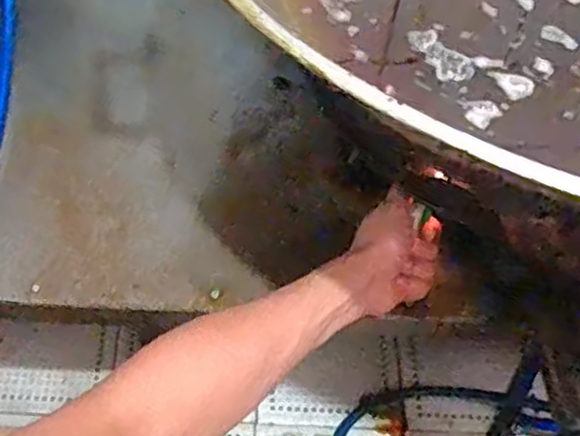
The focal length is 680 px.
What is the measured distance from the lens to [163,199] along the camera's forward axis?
732mm

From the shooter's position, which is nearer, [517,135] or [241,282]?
[517,135]

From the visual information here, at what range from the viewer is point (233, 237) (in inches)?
28.00

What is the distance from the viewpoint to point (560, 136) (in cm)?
51.0

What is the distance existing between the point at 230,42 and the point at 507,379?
600 mm

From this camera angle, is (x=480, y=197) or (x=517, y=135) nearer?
(x=517, y=135)

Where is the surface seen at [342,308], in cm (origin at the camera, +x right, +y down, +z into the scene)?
(4.1, 7.3, 55.6)

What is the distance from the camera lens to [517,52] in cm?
56.3

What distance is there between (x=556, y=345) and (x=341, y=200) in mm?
244

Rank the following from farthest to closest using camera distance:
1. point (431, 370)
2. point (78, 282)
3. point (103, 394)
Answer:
point (431, 370), point (78, 282), point (103, 394)

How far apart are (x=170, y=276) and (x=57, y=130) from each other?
0.236 meters

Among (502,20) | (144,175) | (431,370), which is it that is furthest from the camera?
(431,370)

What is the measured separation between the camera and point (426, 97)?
0.521 metres

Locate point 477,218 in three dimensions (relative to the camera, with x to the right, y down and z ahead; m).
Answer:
(0.166, 0.001, 0.641)

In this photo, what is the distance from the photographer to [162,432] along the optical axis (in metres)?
0.419

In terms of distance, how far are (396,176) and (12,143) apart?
0.423m

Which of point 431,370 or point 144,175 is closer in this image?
point 144,175

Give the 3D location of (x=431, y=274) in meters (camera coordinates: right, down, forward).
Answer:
(0.126, 0.052, 0.640)

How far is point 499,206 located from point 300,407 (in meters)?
0.455

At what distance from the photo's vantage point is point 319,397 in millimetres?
968

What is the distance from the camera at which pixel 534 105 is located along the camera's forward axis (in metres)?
0.528

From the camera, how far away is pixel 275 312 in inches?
20.05

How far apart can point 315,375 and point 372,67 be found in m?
0.556
